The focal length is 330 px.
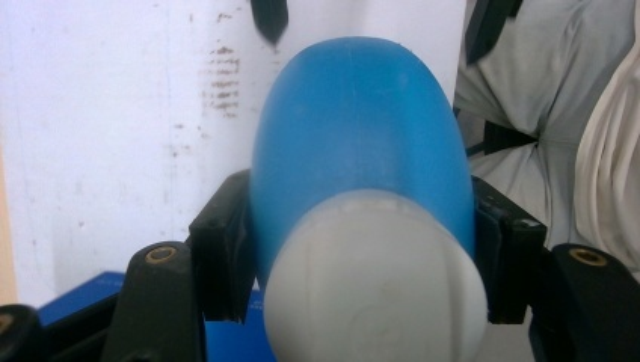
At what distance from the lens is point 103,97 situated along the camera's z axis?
1.178 feet

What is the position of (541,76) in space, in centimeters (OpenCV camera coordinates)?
(29.3, -14.0, 43.3)

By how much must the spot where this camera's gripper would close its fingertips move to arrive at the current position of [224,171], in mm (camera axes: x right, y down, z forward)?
(-116, -19, 249)

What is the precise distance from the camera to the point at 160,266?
0.222 feet

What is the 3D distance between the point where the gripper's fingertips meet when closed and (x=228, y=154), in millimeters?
271

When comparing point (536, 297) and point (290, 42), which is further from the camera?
point (290, 42)

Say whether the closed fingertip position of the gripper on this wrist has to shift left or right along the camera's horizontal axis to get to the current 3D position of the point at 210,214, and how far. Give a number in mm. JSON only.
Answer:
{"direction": "left", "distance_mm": 35}

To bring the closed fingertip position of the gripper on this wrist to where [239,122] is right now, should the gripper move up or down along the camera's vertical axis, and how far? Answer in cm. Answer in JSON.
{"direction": "up", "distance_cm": 7.0}

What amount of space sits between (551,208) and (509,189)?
0.057 metres

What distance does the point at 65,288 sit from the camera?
0.405m

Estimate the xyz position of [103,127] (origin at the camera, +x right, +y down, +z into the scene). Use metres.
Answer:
(-0.244, -0.060, 0.365)

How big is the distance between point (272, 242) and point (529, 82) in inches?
19.30

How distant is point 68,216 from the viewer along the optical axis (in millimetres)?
387

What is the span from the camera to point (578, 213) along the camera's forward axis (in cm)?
42.1

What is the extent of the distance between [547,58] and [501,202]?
17.70 inches

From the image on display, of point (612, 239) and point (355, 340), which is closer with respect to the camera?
point (355, 340)

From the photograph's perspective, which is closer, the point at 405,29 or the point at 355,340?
the point at 355,340

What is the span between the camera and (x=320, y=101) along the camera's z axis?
8.2 cm

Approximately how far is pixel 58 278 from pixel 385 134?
1.611 feet

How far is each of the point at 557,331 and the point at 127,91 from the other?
410 millimetres

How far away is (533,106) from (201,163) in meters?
0.452

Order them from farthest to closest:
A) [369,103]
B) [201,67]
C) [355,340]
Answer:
[201,67]
[369,103]
[355,340]

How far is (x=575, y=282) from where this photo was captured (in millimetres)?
62

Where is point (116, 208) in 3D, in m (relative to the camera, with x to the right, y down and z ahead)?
(-0.238, 0.032, 0.381)

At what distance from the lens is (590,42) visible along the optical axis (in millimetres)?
400

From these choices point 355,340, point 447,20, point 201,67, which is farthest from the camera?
point 201,67

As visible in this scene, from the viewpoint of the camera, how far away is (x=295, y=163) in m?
0.078
